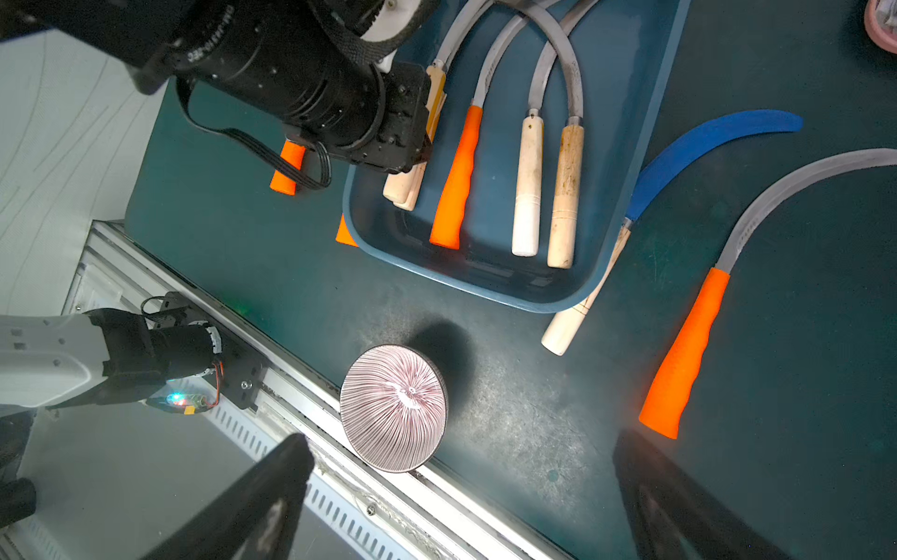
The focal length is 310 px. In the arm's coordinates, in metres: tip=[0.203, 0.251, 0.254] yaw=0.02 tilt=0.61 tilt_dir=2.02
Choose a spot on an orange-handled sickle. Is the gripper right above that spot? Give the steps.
Orange-handled sickle: pixel (450, 211)
Where the gripper would land: (520, 348)
Gap right in the picture ≈ -0.068 m
Gap up in the picture ≈ 0.132 m
Picture right, in the arm's axes = (cos(yaw), sin(yaw)) = (cos(0.02), sin(0.02)) = (1.000, 0.020)
Picture up, in the arm's axes = (-sin(yaw), cos(yaw)) = (-0.020, 1.000)
Move = gap right * picture right + gap up * picture up = -0.068 * (1.000, 0.020) + 0.132 * (-0.020, 1.000) = (-0.071, 0.131) m
Goal = tip + move = (0.203, 0.251) + (-0.071, 0.131) = (0.132, 0.382) m
Length of the move = sqrt((-0.071)^2 + 0.131^2) = 0.149 m
Lined up (within 0.02 m)? 0.149 >= 0.02, so no
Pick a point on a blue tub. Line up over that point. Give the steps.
Blue tub: pixel (624, 39)
Where the gripper would land: (520, 348)
Gap right in the picture ≈ 0.105 m
Gap up in the picture ≈ 0.285 m
Picture right, in the arm's axes = (cos(yaw), sin(yaw)) = (cos(0.02), sin(0.02)) = (1.000, 0.020)
Picture up, in the arm's axes = (-sin(yaw), cos(yaw)) = (-0.020, 1.000)
Move = gap right * picture right + gap up * picture up = 0.105 * (1.000, 0.020) + 0.285 * (-0.020, 1.000) = (0.099, 0.287) m
Goal = tip + move = (0.203, 0.251) + (0.099, 0.287) = (0.302, 0.538) m
Length of the move = sqrt(0.099^2 + 0.287^2) = 0.304 m
Lined up to begin with (within 0.02 m)? 0.304 >= 0.02, so no
